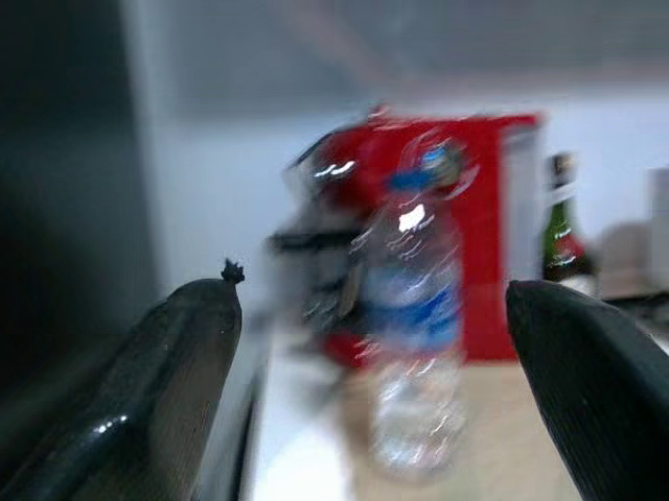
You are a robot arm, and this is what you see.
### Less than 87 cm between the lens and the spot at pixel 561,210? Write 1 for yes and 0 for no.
1

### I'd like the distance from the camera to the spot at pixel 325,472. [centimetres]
29.8 cm.

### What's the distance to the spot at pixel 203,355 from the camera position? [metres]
0.074 m.

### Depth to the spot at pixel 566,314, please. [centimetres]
7.6 cm.

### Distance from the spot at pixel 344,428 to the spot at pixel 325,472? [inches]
2.1 in.

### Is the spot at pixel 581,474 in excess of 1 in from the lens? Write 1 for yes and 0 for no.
1

